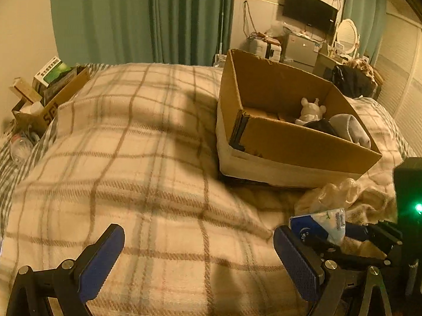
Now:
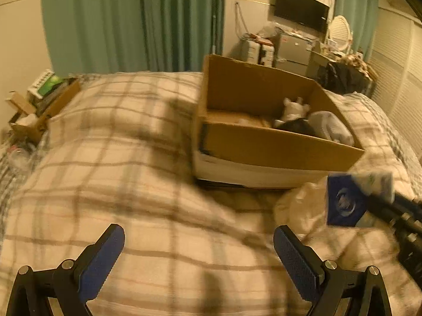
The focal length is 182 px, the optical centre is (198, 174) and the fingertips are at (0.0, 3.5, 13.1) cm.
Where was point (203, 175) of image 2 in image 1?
[230, 171]
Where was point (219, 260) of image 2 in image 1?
[247, 261]
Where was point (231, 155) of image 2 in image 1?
[264, 152]
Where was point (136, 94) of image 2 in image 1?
[153, 84]
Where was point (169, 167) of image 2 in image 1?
[194, 162]
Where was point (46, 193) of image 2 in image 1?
[55, 186]
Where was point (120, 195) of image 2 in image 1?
[146, 190]
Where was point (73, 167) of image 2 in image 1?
[86, 158]
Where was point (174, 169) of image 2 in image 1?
[200, 164]
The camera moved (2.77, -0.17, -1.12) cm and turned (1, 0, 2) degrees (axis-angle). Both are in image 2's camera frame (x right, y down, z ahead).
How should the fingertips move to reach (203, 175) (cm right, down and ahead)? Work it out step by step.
Match in image 1: (230, 171)
Lens distortion: small
With the camera's turn undone = (230, 171) rotated by (-1, 0, -2) degrees = (230, 173)
Shift in x = 230 - 203 = 27 px
Pixels from centre = 230 - 198 = 32 px
Depth = (focal length * move right - pixels from centre * move ahead) / shift = (182 * 2.77 - 32 * (-1.12)) / 27 = (504.14 - (-35.84)) / 27 = 539.98 / 27 = 20.0 cm
Right of the camera = (x - centre x) * depth / focal length = (203 - 198) * 20.0 / 182 = 0.5 cm
Down from the camera = (y - centre y) * depth / focal length = (175 - 174) * 20.0 / 182 = 0.1 cm
Offset = (right, down, depth) - fingertips = (0.5, 0.1, 20.0) - (0.0, 3.5, 13.1) = (0.5, -3.4, 6.9) cm
Is that point where the fingertips would close? no
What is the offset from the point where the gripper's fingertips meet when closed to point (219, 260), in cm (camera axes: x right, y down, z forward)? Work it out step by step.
Match in image 1: (247, 261)
Lens distortion: too large to triangulate
Depth ≈ 15.4 cm
Right of the camera ≈ 2.0 cm
Down from the camera ≈ 7.9 cm
Offset = (right, down, depth) - fingertips = (2.0, 7.9, 15.4) - (0.0, 3.5, 13.1) = (2.0, 4.4, 2.3) cm
Is that point where the fingertips would close? no
